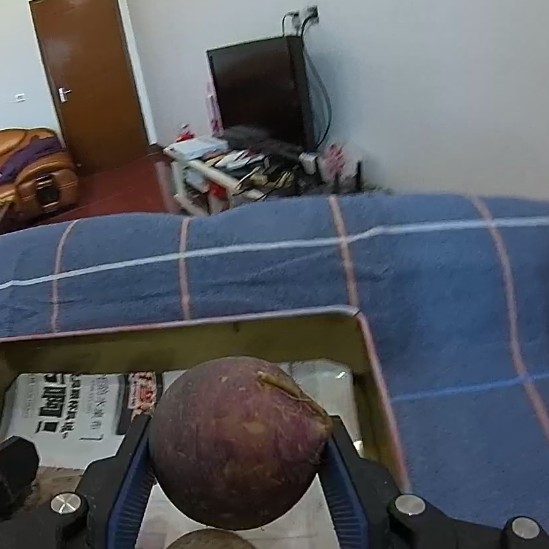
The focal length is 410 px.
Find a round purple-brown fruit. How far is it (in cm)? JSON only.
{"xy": [237, 438], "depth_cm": 9.0}
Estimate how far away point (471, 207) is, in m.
0.201
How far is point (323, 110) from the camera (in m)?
1.350
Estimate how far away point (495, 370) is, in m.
0.180
